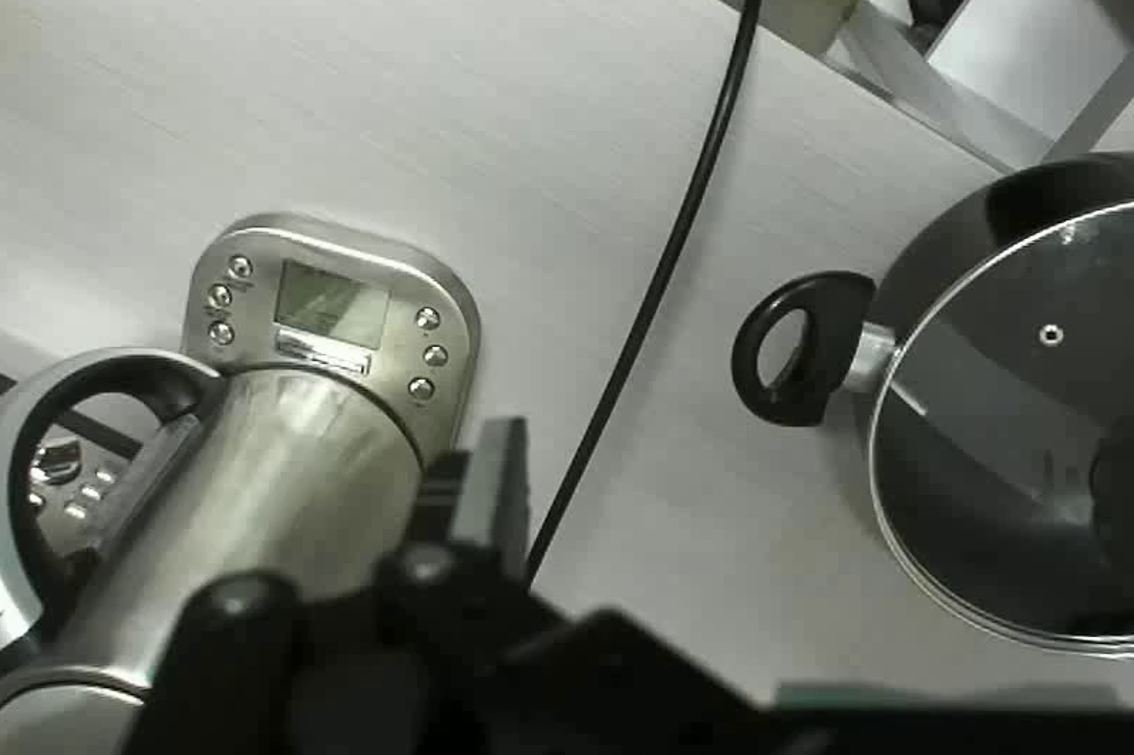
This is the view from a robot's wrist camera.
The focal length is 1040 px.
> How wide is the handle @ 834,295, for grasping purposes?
5.4 cm
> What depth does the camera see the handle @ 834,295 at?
47.5 cm
